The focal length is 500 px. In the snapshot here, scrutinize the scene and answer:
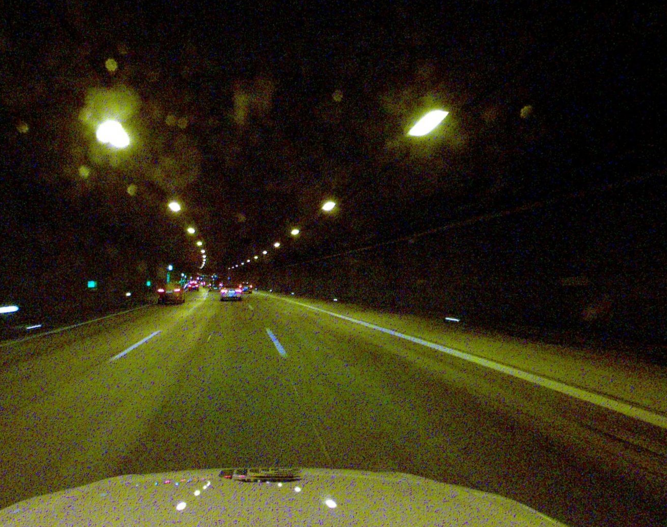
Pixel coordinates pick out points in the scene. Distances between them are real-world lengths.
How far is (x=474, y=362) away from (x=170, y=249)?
163ft

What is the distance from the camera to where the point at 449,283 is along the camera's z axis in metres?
20.7

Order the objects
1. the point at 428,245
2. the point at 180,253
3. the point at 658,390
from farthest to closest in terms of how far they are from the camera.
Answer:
the point at 180,253 → the point at 428,245 → the point at 658,390

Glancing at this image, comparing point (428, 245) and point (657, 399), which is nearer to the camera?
point (657, 399)

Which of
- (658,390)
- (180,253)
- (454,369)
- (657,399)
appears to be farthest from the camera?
(180,253)

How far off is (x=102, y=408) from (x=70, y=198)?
16.8 m

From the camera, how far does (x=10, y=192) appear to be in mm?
15136

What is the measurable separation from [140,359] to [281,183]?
985cm

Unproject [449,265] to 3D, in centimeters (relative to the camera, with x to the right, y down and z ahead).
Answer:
(440, 8, 2077)

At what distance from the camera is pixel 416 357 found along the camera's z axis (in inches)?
388

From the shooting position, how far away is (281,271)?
72.7 meters

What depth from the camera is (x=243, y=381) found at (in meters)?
7.27

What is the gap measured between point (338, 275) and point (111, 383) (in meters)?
33.6

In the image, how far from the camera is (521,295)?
15.8 meters

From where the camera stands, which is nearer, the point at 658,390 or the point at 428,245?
the point at 658,390

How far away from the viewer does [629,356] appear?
1029cm

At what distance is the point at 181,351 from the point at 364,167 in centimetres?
803

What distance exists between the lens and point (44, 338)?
1268 centimetres

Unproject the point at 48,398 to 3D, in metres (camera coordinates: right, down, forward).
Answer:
(-3.77, 1.75, 5.99)

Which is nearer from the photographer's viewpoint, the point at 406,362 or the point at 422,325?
the point at 406,362

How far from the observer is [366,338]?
12.9 meters

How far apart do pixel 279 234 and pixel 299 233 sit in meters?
2.45

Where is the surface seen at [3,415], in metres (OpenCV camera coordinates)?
(-3.84, 1.74, 5.17)
